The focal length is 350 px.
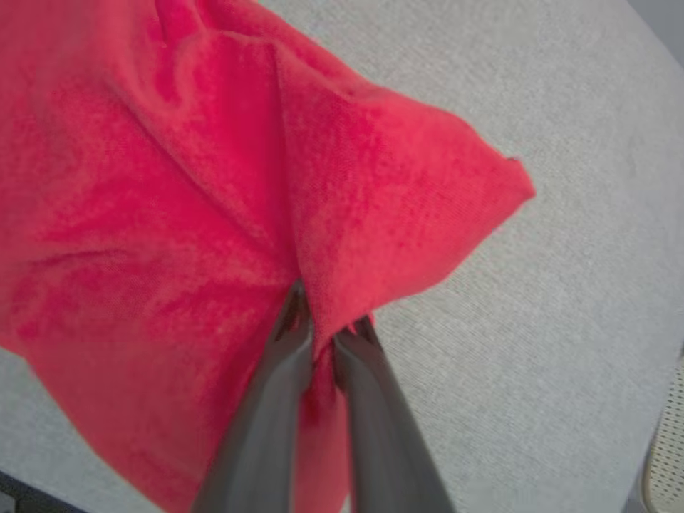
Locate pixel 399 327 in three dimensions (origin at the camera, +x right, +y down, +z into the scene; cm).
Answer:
(2.9, 3.7, 18.6)

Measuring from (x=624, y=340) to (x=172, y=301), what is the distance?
0.957 feet

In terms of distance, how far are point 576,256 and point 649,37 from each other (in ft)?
0.721

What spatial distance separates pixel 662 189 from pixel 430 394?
0.818ft

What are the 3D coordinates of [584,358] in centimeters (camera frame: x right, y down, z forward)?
(15.6, 6.6, 23.7)

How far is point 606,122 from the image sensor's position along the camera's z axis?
0.255 m

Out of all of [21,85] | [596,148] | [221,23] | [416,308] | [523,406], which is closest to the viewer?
[21,85]

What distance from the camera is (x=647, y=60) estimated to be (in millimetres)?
289

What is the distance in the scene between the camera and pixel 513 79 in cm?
22.1

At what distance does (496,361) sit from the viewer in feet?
0.684

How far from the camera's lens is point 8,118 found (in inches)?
4.18

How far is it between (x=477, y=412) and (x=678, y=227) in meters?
0.235

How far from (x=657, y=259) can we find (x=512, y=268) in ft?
0.483

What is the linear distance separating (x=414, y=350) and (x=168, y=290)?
0.422ft

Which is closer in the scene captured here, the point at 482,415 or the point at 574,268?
the point at 482,415

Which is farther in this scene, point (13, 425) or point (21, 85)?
point (13, 425)

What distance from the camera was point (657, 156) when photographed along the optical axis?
28.0 centimetres

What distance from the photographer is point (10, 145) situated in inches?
4.23

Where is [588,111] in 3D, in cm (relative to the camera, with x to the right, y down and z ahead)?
(16.7, -9.8, 24.8)

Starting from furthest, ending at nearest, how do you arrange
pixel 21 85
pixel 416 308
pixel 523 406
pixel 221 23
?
pixel 523 406 → pixel 416 308 → pixel 221 23 → pixel 21 85

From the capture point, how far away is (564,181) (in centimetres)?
23.4

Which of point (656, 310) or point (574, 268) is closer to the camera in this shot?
point (574, 268)

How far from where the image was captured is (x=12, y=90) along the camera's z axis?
4.14 inches
